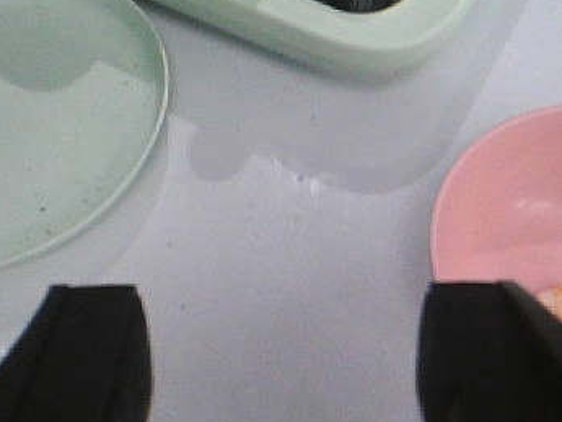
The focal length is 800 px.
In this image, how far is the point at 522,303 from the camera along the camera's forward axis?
4.06 inches

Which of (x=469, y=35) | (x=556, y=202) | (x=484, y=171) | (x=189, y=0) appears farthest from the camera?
(x=469, y=35)

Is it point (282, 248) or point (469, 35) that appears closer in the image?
point (282, 248)

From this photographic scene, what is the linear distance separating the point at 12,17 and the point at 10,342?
18.5cm

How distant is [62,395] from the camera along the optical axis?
9.0 centimetres

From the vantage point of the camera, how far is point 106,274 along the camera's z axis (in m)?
0.372

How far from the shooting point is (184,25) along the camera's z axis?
1.426ft

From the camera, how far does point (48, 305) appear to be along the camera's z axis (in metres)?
0.106

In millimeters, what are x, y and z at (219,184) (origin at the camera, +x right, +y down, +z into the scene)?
(-30, -13, 391)

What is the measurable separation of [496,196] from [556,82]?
101mm

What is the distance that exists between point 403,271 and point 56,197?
0.167 meters

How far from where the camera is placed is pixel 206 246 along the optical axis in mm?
377

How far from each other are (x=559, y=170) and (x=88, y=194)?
0.216 meters

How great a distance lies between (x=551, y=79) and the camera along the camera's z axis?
411 mm

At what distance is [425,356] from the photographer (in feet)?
0.364

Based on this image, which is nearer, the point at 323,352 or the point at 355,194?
the point at 323,352

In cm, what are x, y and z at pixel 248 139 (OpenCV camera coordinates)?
(-1.6, -3.6, 40.1)

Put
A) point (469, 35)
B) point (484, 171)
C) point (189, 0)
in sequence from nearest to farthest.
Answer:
point (484, 171) < point (189, 0) < point (469, 35)

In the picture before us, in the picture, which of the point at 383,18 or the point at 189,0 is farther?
the point at 189,0

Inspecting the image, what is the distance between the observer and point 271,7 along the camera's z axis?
36.4 centimetres

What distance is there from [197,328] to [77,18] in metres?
0.189

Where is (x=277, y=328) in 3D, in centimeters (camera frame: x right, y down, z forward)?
(-0.2, 5.1, 36.0)

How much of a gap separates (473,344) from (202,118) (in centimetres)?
32.1
